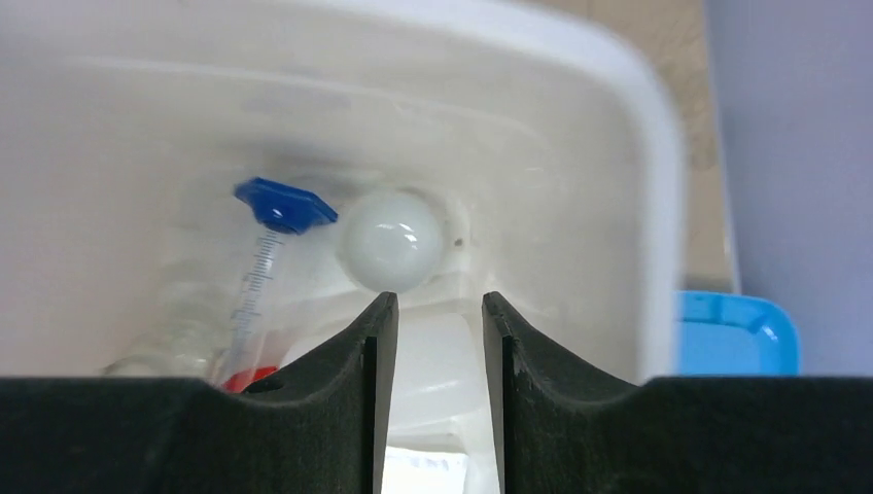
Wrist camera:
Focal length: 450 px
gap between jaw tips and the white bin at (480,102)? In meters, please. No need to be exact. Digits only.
0.07
